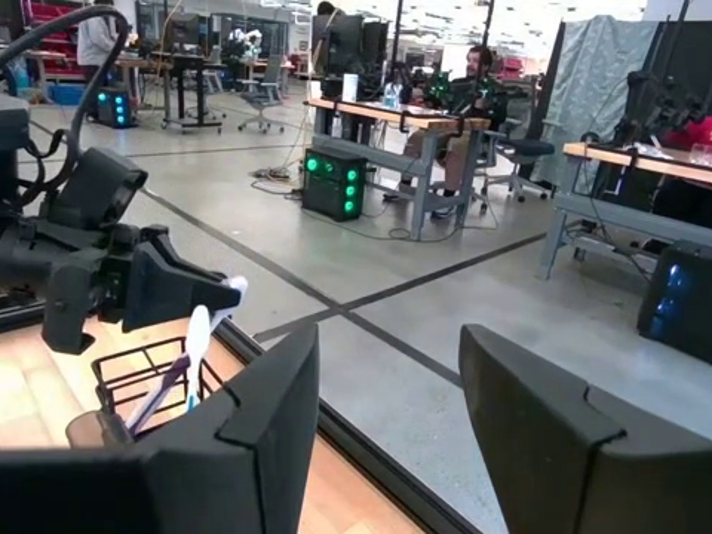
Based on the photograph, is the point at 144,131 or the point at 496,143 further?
the point at 144,131

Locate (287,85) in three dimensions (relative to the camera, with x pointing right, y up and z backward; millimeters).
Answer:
(-880, 2321, -6096)

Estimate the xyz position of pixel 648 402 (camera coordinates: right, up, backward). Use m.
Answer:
(1.190, -0.551, -1.953)

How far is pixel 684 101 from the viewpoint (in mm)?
3061

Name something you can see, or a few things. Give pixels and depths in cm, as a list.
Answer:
- white toothbrush (195, 344): 29.3 cm
- station (132, 380): 49.0 cm

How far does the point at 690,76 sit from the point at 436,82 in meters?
2.117

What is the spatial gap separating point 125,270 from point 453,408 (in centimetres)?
165.5

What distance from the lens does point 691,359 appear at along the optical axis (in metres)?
2.297

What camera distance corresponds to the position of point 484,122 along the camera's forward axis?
3.539 meters

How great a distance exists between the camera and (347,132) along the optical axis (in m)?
3.695

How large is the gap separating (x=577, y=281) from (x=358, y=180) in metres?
1.646

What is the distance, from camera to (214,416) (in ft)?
0.212

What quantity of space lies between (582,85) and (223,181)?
3.601 meters

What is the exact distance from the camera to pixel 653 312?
2.431 m

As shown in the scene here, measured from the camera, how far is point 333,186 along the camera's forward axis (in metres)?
3.540

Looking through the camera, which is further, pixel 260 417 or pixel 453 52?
pixel 453 52

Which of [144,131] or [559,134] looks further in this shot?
[144,131]

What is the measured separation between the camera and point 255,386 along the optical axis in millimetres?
73
